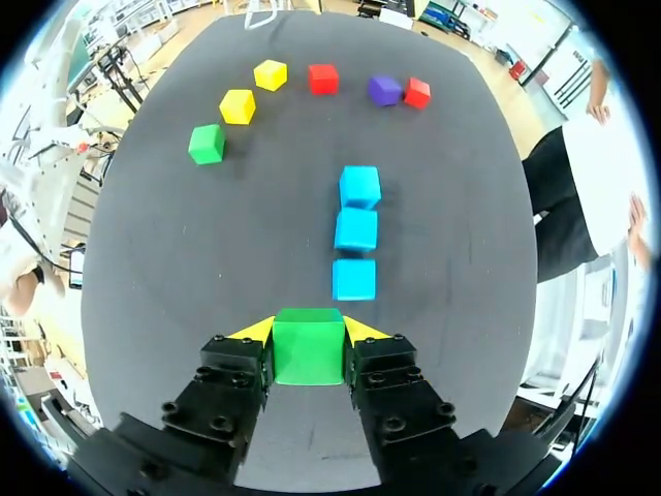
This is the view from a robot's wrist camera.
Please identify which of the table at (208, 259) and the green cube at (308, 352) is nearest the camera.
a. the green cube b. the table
a.
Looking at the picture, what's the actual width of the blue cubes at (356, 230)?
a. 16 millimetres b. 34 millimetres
b.
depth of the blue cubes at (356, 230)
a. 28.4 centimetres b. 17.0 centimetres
b.
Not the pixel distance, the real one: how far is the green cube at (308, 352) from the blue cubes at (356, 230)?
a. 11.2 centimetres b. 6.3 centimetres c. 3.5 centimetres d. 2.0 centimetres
a.
